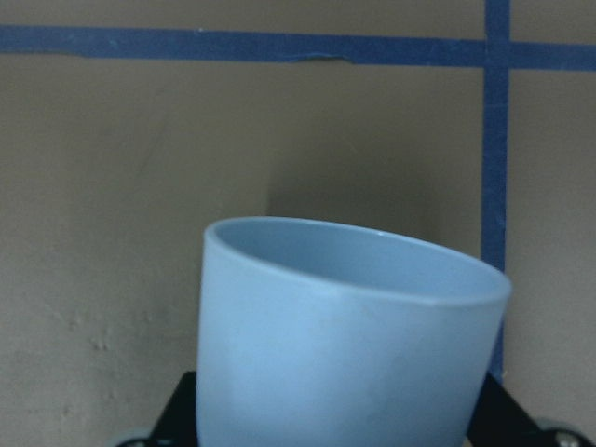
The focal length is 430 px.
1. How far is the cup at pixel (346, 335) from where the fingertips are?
8 cm
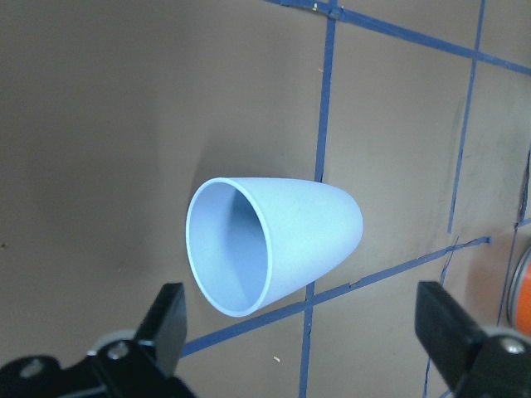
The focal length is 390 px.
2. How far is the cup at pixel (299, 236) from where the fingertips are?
5 cm
